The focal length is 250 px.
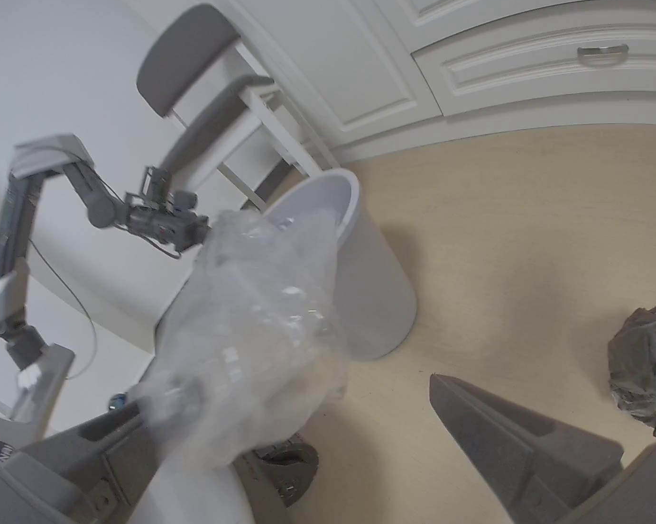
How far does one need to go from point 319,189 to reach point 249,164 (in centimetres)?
106.1

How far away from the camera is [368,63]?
1.718ft

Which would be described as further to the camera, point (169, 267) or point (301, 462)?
point (169, 267)

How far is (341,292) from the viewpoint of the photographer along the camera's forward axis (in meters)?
0.27

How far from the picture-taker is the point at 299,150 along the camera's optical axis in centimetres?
47.5

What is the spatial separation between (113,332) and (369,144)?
1219 millimetres

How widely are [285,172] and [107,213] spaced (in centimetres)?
114.9

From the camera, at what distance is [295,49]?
57.5 centimetres

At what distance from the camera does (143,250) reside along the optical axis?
0.97m

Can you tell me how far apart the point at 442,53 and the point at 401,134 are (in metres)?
0.29

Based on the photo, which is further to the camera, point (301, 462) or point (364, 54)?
point (364, 54)

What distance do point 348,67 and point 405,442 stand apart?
2.690 feet

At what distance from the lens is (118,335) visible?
2.517 ft

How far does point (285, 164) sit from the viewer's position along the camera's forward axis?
53.69 inches

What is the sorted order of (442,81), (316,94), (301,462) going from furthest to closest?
(316,94)
(442,81)
(301,462)

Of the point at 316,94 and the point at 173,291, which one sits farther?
the point at 173,291

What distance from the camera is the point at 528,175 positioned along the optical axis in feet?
1.28

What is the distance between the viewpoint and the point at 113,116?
76.7 centimetres

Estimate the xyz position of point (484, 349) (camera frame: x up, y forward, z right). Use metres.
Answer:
(-0.117, 0.291, 0.212)

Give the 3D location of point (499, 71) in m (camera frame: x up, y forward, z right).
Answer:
(0.395, 0.374, 0.368)

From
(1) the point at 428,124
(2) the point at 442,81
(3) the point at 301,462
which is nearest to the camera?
(3) the point at 301,462

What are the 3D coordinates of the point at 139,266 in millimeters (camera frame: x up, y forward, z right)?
(-21, 969, -889)

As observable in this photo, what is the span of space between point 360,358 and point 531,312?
25.9 centimetres
